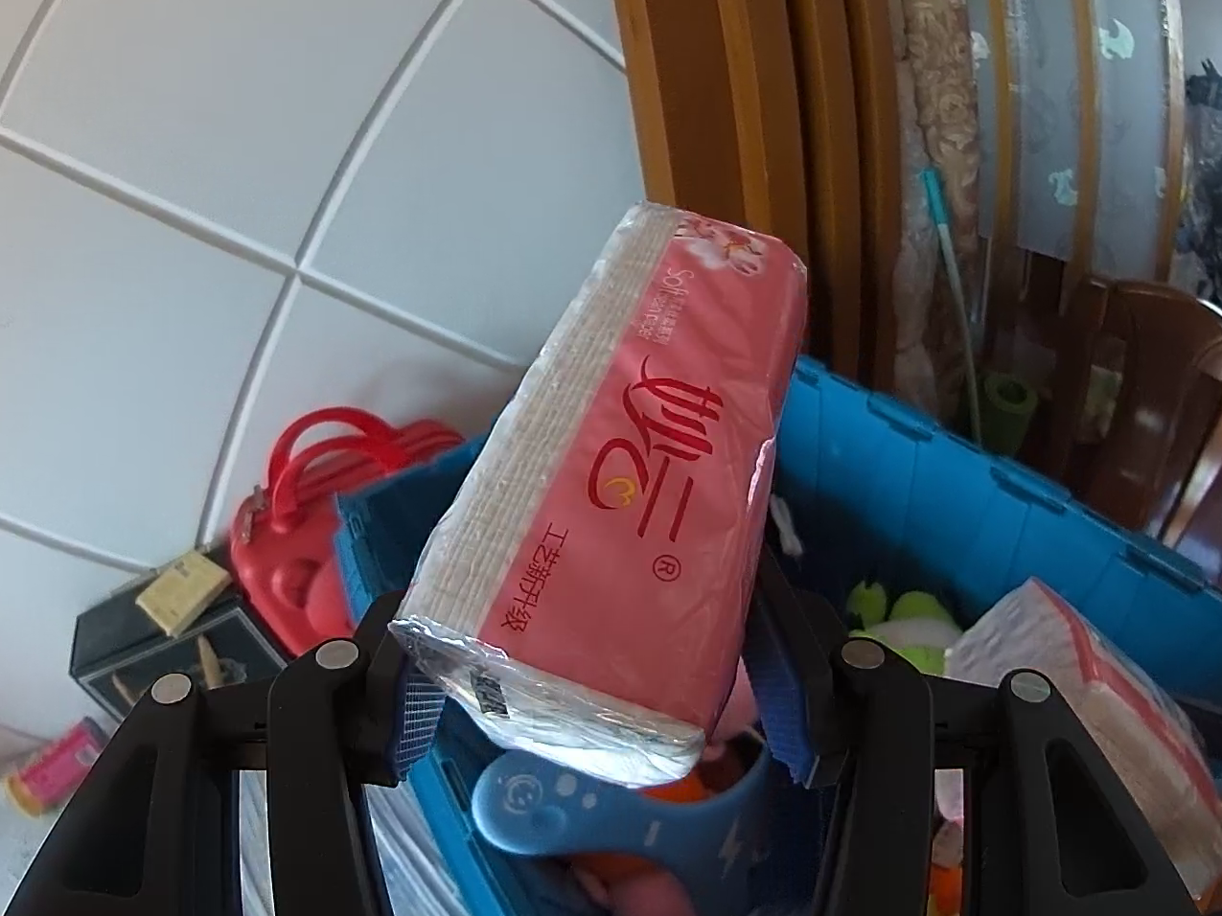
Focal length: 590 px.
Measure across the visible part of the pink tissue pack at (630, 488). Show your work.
True size: about 4.5 cm
Edge pixels: (487, 441), (760, 532)
Size in pixels = sqrt((760 - 487)^2 + (532 - 441)^2) = 288 px
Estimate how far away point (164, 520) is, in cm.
56.4
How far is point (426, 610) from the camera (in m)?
0.07
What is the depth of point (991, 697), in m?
0.07
